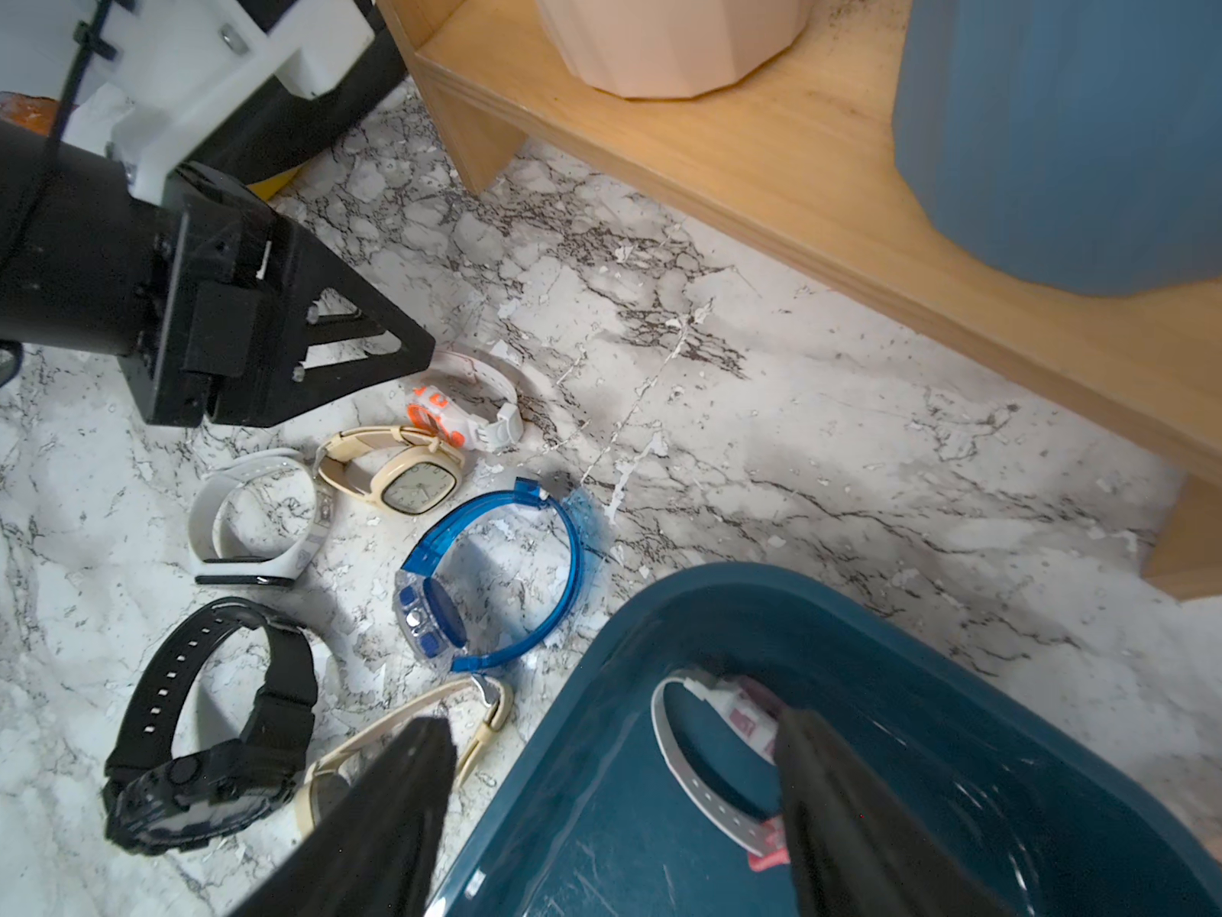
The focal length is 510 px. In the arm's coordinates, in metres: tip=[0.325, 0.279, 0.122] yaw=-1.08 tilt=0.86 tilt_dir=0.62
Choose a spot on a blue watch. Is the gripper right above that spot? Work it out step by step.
Blue watch: pixel (428, 616)
Where the gripper would land: (640, 715)
Error right in the image: about -0.077 m
Error up in the image: about 0.031 m
Image right, in the arm's axes = (cos(yaw), sin(yaw)) = (cos(-1.08), sin(-1.08)) = (0.471, -0.882)
Image up, in the arm's axes = (-sin(yaw), cos(yaw)) = (0.882, 0.471)
Move = error right * image right + error up * image up = -0.077 * (0.471, -0.882) + 0.031 * (0.882, 0.471) = (-0.009, 0.083) m
Goal = tip + move = (0.325, 0.279) + (-0.009, 0.083) = (0.316, 0.362) m
Length of the move = sqrt((-0.009)^2 + 0.083^2) = 0.083 m
Lined up (within 0.02 m)? 0.083 >= 0.02, so no
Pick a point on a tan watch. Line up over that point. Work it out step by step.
Tan watch: pixel (418, 479)
Where the gripper would land: (640, 715)
Error right in the image: about -0.095 m
Error up in the image: about 0.086 m
Image right, in the arm's axes = (cos(yaw), sin(yaw)) = (cos(-1.08), sin(-1.08)) = (0.471, -0.882)
Image up, in the arm's axes = (-sin(yaw), cos(yaw)) = (0.882, 0.471)
Move = error right * image right + error up * image up = -0.095 * (0.471, -0.882) + 0.086 * (0.882, 0.471) = (0.031, 0.124) m
Goal = tip + move = (0.325, 0.279) + (0.031, 0.124) = (0.356, 0.403) m
Length of the move = sqrt(0.031^2 + 0.124^2) = 0.128 m
Already lined up (within 0.02 m)? 0.128 >= 0.02, so no
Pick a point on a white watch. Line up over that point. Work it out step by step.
White watch: pixel (224, 565)
Where the gripper would land: (640, 715)
Error right in the image: about -0.186 m
Error up in the image: about 0.054 m
Image right, in the arm's axes = (cos(yaw), sin(yaw)) = (cos(-1.08), sin(-1.08)) = (0.471, -0.882)
Image up, in the arm's axes = (-sin(yaw), cos(yaw)) = (0.882, 0.471)
Move = error right * image right + error up * image up = -0.186 * (0.471, -0.882) + 0.054 * (0.882, 0.471) = (-0.040, 0.189) m
Goal = tip + move = (0.325, 0.279) + (-0.040, 0.189) = (0.285, 0.468) m
Length of the move = sqrt((-0.040)^2 + 0.189^2) = 0.193 m
Already lined up (within 0.02 m)? 0.193 >= 0.02, so no
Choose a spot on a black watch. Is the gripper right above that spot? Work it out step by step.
Black watch: pixel (173, 800)
Where the gripper would land: (640, 715)
Error right in the image: about -0.153 m
Error up in the image: about -0.025 m
Image right, in the arm's axes = (cos(yaw), sin(yaw)) = (cos(-1.08), sin(-1.08)) = (0.471, -0.882)
Image up, in the arm's axes = (-sin(yaw), cos(yaw)) = (0.882, 0.471)
Move = error right * image right + error up * image up = -0.153 * (0.471, -0.882) + (-0.025) * (0.882, 0.471) = (-0.094, 0.123) m
Goal = tip + move = (0.325, 0.279) + (-0.094, 0.123) = (0.231, 0.402) m
Length of the move = sqrt((-0.094)^2 + 0.123^2) = 0.155 m
Lined up (within 0.02 m)? 0.155 >= 0.02, so no
